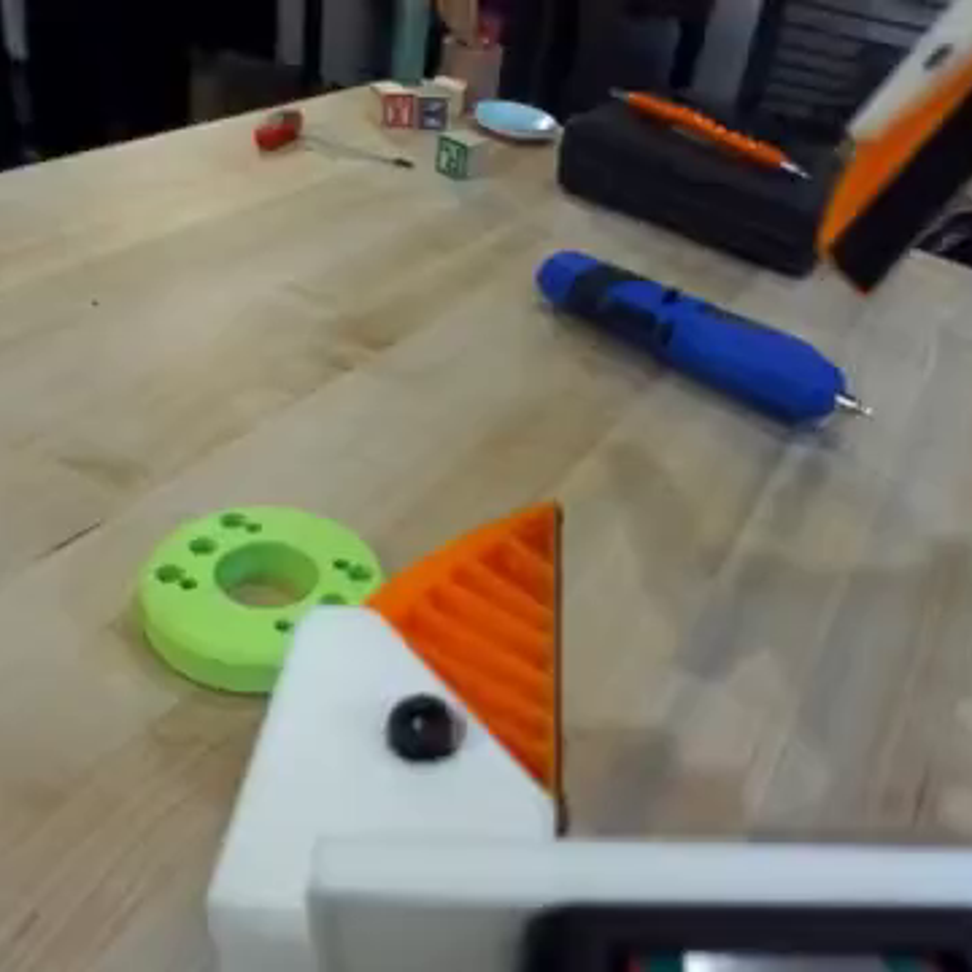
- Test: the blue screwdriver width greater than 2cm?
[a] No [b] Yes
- [b] Yes
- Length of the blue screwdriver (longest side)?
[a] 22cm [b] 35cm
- [a] 22cm
